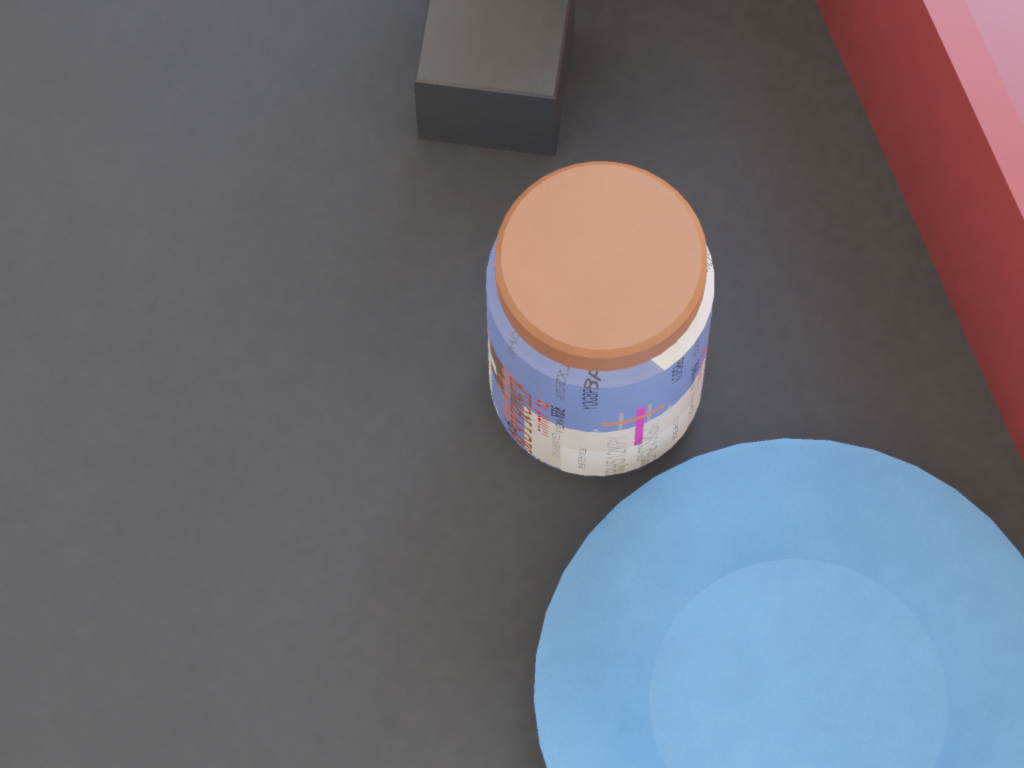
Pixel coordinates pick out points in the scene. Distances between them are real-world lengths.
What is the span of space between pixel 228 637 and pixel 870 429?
0.726 ft

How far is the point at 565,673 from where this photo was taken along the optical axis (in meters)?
1.129

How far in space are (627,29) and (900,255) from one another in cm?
12.4

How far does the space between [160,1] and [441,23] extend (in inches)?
4.48

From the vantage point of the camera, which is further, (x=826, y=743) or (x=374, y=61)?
(x=374, y=61)

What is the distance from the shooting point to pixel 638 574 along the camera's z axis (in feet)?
3.754

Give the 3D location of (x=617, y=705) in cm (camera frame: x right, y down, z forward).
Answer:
(3.4, 10.2, 113.2)

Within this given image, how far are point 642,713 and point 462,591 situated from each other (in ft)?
0.235

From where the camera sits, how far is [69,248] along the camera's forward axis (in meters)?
1.198

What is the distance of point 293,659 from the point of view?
1147 millimetres

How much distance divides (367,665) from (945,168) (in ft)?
0.801

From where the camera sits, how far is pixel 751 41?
4.015ft

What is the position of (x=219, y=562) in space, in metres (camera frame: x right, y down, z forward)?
(-0.095, 0.058, 1.159)

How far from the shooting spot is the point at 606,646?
113.6 cm

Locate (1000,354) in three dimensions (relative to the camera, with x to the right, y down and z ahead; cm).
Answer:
(15.8, -1.0, 115.0)

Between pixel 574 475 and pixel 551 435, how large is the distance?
3.7 cm

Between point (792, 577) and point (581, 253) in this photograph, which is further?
point (792, 577)

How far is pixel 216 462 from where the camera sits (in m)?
1.171

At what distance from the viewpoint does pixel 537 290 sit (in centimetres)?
107.6

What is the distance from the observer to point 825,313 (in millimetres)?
1188
